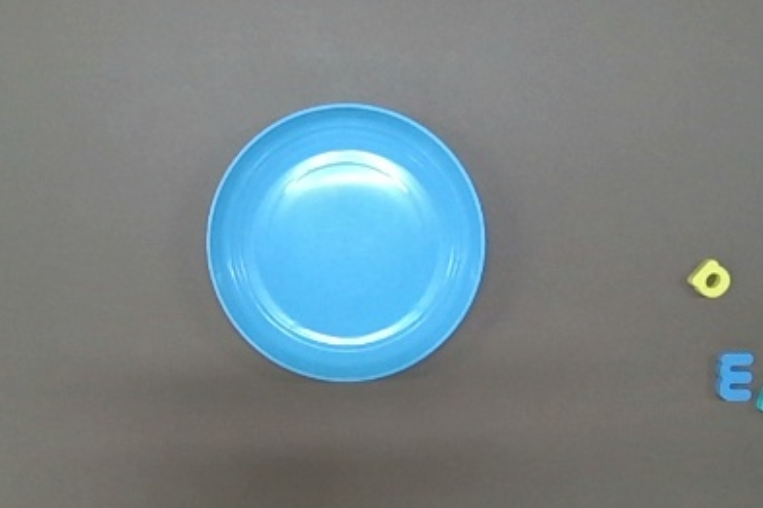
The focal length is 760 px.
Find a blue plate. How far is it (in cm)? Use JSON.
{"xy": [347, 218], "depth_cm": 55.4}
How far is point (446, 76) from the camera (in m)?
0.550
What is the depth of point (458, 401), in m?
0.571
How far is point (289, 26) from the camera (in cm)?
54.7
